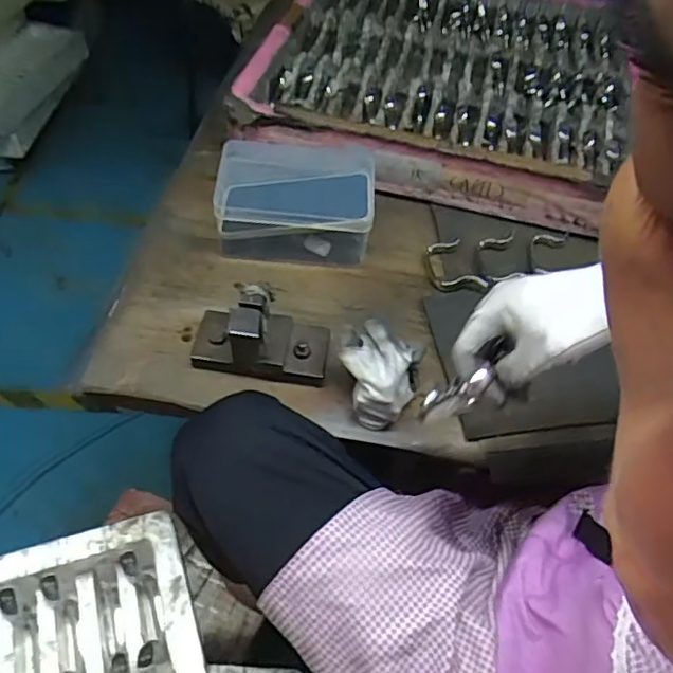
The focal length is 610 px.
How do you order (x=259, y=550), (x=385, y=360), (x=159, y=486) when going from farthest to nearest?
1. (x=159, y=486)
2. (x=385, y=360)
3. (x=259, y=550)

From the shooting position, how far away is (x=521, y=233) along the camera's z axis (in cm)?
77.5

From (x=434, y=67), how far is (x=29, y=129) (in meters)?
1.530

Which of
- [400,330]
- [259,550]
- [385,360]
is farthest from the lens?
[400,330]

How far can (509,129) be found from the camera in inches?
33.07

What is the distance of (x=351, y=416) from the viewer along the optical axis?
0.598 meters

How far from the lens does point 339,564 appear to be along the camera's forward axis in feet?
1.484

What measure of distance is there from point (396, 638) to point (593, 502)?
0.713ft

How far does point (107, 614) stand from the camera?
568 millimetres

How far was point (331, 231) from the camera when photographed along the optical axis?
0.690 meters

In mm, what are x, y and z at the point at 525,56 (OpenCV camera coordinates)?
(308, -456, 997)

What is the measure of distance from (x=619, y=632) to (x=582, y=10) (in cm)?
113.7

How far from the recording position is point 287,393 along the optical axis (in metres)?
0.608

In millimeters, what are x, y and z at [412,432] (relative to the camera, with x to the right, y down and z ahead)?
(73, 93, 593)

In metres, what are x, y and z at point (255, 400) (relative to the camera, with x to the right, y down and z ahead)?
(-0.071, 0.057, 0.540)

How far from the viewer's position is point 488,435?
0.599m

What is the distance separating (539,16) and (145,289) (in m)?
0.898

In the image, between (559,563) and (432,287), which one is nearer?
(559,563)

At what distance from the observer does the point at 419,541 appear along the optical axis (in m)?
0.489

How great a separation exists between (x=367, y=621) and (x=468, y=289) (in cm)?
39.1

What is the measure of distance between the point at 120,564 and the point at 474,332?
0.383m

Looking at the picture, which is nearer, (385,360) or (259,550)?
(259,550)

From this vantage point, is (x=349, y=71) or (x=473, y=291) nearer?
(x=473, y=291)
